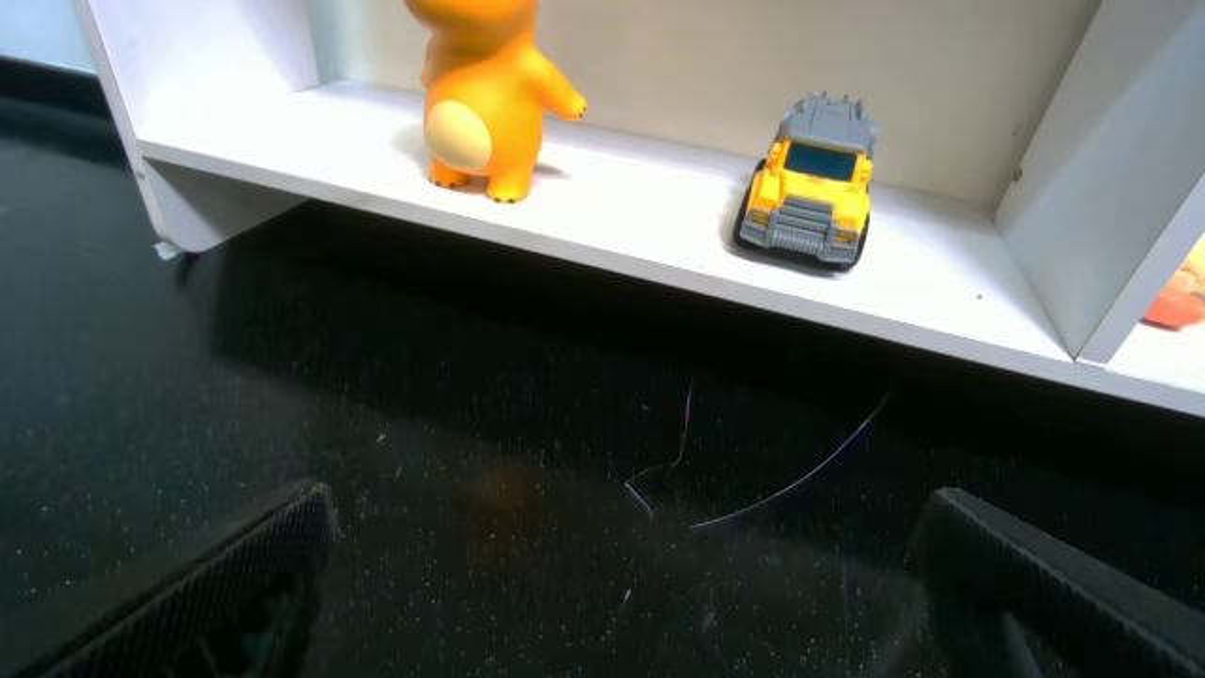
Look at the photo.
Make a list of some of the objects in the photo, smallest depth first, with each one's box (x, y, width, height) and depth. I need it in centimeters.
white shelf: [1107, 324, 98, 73]; 27.6 cm
yellow toy truck: [732, 92, 145, 179]; 28.3 cm
orange dinosaur figurine: [407, 0, 179, 203]; 30.8 cm
white shelf: [137, 81, 932, 294]; 32.1 cm

